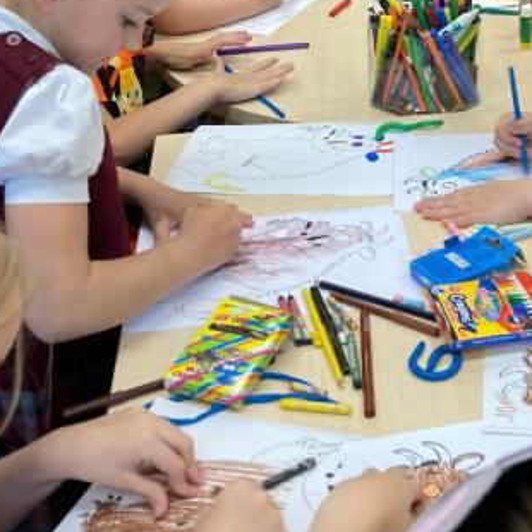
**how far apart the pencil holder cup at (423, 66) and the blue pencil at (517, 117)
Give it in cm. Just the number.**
15

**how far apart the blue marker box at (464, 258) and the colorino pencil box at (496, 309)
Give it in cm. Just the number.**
9

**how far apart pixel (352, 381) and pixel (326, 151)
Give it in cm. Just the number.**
45

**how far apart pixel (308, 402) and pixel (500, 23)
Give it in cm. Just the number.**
95

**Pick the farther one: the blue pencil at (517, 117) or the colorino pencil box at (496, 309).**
blue pencil

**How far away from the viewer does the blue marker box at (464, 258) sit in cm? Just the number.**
153

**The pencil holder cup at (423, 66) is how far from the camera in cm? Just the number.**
187

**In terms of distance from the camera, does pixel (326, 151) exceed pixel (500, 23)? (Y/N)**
N

